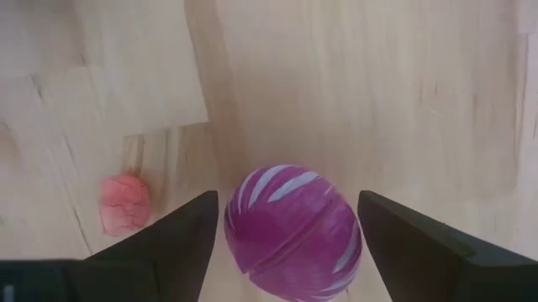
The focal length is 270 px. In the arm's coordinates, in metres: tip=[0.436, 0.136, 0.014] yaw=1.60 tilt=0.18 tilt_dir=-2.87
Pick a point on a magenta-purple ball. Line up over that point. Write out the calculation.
Magenta-purple ball: pixel (289, 231)
Where the gripper would land: (293, 199)
Error right in the image ≈ -0.001 m
Error up in the image ≈ -0.006 m
Image right, in the arm's axes = (cos(yaw), sin(yaw)) = (cos(1.60), sin(1.60)) = (-0.029, 1.000)
Image up, in the arm's axes = (-sin(yaw), cos(yaw)) = (-1.000, -0.029)
Move = error right · image right + error up · image up = -0.001 · (-0.029, 1.000) + (-0.006) · (-1.000, -0.029) = (0.006, -0.001) m
Target = tip + move = (0.436, 0.136) + (0.006, -0.001) = (0.442, 0.135) m
Length of the move = √(0.006² + (-0.001)²) = 0.006 m
Lined up already (within 0.02 m)? 0.006 < 0.02, so yes
